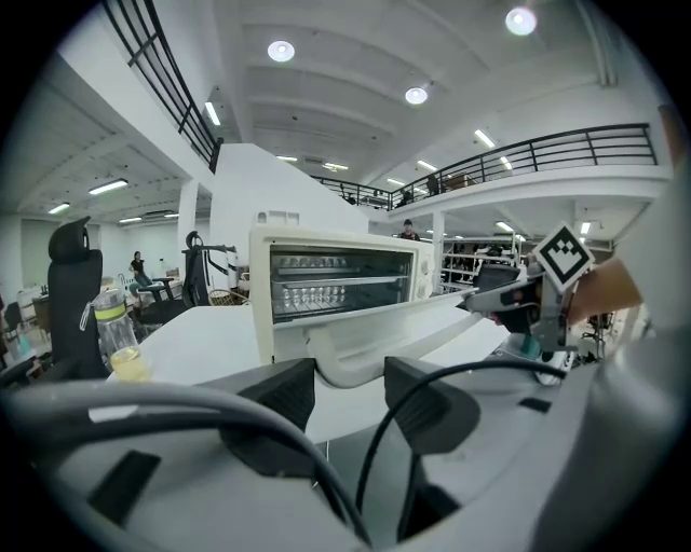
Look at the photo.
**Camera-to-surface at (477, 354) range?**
About 0.34 m.

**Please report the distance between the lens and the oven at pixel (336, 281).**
About 0.29 m.

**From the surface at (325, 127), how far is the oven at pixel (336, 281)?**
About 7.11 m.

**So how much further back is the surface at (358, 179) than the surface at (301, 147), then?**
About 1.69 m.

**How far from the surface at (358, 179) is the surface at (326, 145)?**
About 2.40 m.

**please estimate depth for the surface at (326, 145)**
About 5.69 m.

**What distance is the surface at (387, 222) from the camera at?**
About 6.19 m.

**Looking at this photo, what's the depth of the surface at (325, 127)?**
About 4.71 m.

